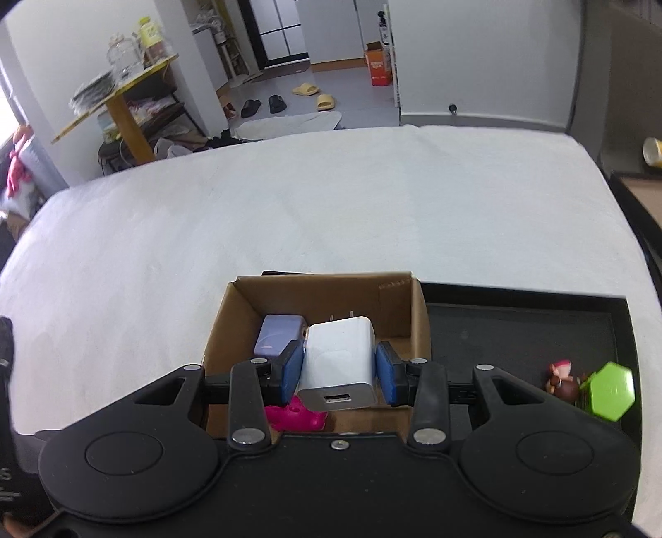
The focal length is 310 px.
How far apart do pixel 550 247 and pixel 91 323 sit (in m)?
0.70

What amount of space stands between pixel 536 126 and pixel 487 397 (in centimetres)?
167.4

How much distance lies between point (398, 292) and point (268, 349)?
11.9 cm

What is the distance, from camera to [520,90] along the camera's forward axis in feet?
3.60

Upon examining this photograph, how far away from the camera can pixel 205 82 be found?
1.45 metres

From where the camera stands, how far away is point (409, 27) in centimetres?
103.5

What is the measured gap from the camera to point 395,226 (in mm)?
393

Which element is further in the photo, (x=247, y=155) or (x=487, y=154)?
(x=247, y=155)

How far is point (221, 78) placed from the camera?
235.7 cm

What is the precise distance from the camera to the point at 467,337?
278 mm

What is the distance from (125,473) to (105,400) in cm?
40.8

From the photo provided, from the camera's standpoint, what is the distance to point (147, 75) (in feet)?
2.12

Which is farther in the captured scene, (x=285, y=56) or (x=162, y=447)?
(x=285, y=56)

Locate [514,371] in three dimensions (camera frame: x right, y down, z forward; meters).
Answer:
(0.164, 0.089, 0.247)

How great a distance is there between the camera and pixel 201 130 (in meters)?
1.55

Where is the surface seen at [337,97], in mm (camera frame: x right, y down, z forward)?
(-15, -1143, 1760)

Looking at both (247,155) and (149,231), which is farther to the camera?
(247,155)

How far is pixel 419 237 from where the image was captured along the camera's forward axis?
37.4 centimetres

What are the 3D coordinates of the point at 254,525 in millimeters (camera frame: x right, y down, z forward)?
(-13, 38, 35)

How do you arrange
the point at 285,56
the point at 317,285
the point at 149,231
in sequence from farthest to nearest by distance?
the point at 285,56 > the point at 149,231 > the point at 317,285

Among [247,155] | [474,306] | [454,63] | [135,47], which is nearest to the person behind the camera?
[474,306]

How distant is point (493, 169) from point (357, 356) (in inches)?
16.79
